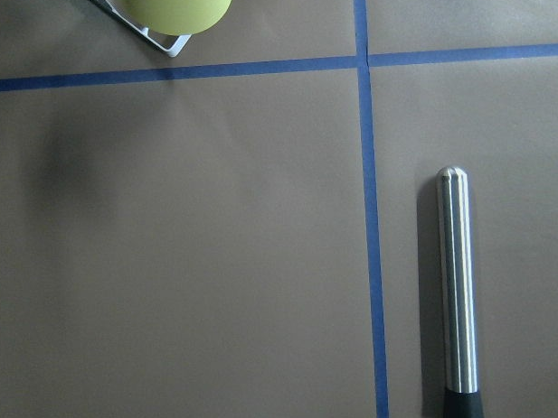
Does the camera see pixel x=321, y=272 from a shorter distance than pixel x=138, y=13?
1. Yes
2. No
2.
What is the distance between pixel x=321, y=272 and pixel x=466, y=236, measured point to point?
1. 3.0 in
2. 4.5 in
2.
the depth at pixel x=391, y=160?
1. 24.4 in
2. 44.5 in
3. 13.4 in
3.
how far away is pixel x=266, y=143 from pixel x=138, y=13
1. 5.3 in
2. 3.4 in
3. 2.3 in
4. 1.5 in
1.
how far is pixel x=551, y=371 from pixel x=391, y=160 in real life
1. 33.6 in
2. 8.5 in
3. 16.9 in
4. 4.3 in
2.
